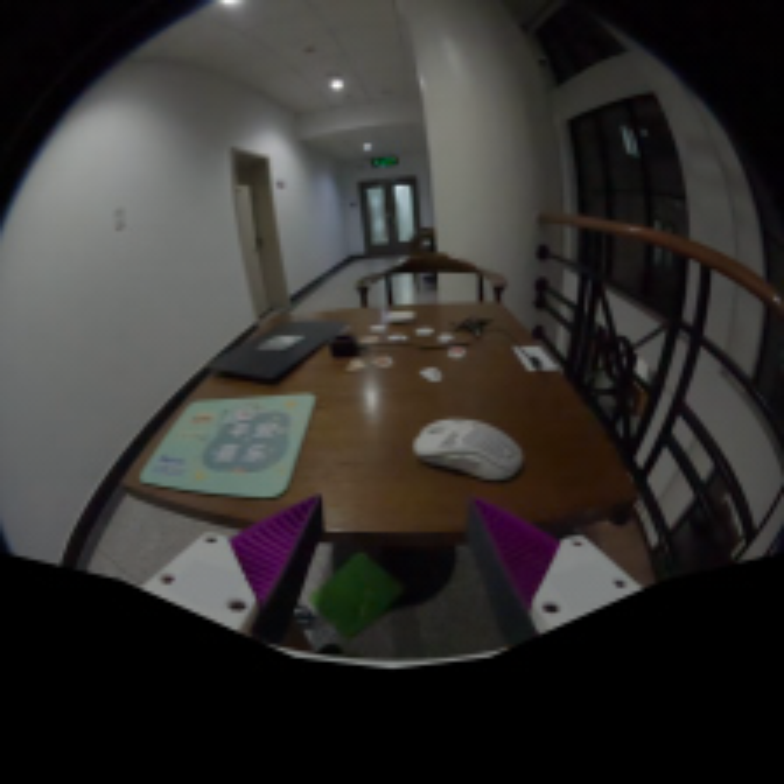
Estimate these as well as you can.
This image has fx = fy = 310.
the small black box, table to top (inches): 1.1
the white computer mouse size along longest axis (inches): 4.7
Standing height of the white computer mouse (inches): 1.5
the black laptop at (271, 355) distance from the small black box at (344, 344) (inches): 6.7
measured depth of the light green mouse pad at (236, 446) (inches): 15.2
